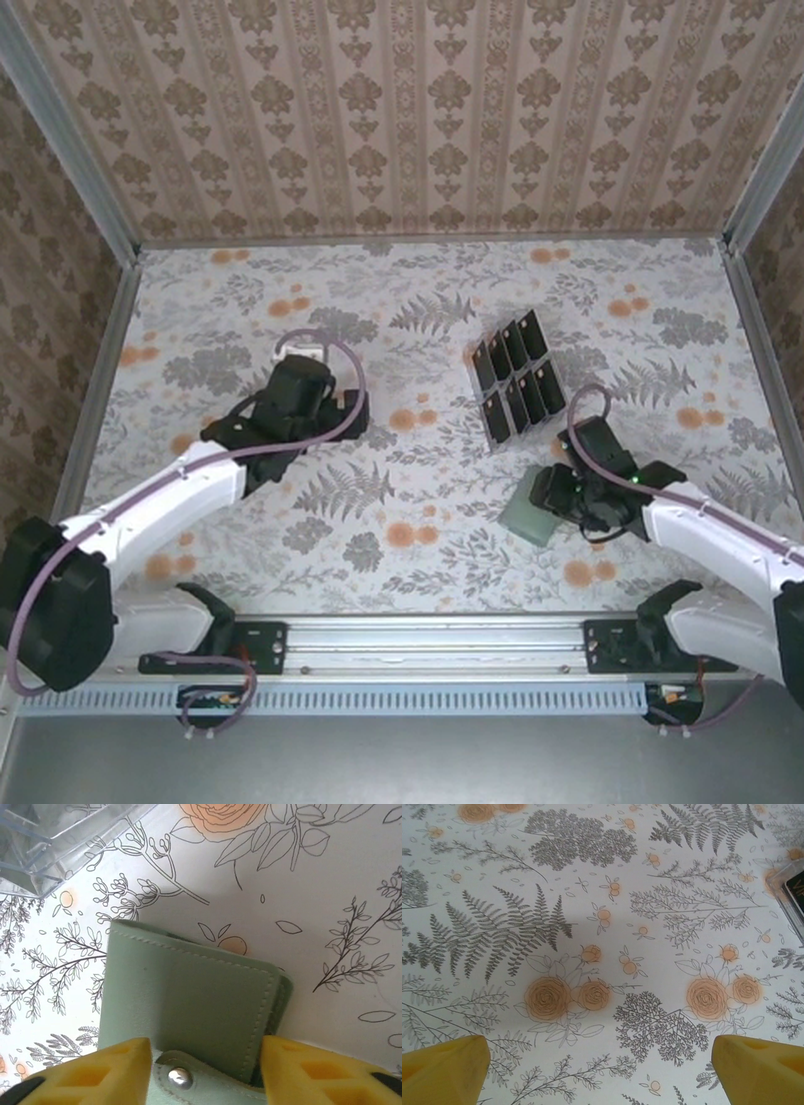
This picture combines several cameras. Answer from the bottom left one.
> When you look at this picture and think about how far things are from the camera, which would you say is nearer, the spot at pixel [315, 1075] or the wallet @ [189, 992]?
the spot at pixel [315, 1075]
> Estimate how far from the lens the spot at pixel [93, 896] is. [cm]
about 12.3 cm
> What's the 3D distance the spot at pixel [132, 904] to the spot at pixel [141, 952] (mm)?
about 31 mm
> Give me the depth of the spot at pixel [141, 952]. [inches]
about 3.8 in
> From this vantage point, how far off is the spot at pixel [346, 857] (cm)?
about 8.3 cm
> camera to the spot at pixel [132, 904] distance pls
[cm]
about 11.6 cm
